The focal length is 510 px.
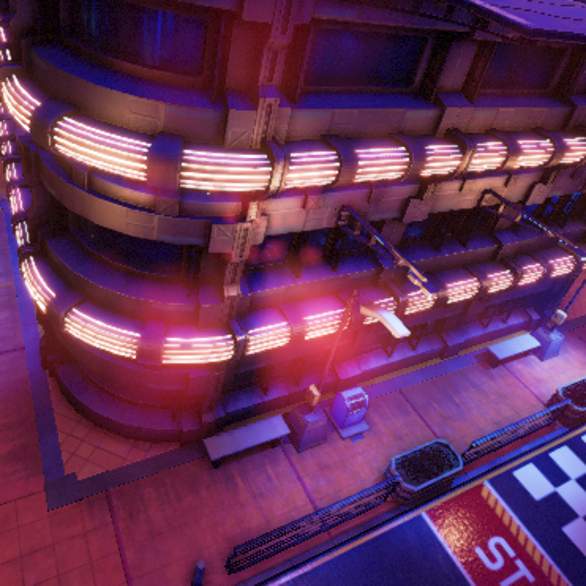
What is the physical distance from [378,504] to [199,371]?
249 inches

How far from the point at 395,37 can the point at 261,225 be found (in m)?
4.92

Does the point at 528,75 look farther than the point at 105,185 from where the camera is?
Yes

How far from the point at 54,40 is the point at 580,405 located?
19567 mm

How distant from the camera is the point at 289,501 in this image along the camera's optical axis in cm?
1453

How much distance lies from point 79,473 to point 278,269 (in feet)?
24.7

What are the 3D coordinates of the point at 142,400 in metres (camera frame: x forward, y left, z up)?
(14.59, 4.30, -2.96)

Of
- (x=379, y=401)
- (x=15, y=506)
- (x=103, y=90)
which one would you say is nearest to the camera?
(x=103, y=90)

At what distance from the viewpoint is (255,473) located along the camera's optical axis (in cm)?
1490

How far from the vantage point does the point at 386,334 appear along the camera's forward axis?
18290 mm

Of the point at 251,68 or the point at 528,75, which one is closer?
the point at 251,68

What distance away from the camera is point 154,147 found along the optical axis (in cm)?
834

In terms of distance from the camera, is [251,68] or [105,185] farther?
[105,185]

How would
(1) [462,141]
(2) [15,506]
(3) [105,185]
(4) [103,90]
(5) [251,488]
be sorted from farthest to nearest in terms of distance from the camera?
(5) [251,488]
(2) [15,506]
(1) [462,141]
(3) [105,185]
(4) [103,90]

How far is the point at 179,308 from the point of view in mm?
11618

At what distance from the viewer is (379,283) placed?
14.6 m

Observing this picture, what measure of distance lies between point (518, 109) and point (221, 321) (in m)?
9.21

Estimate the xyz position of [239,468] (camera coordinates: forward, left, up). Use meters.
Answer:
(14.89, 1.56, -4.84)

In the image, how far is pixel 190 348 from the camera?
11616 mm

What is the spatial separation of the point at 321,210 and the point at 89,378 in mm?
8539

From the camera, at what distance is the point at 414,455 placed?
15683mm

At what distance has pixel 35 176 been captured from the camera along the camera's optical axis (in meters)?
11.2

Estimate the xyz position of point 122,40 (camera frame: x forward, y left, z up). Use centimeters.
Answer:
(857, 311, 462)
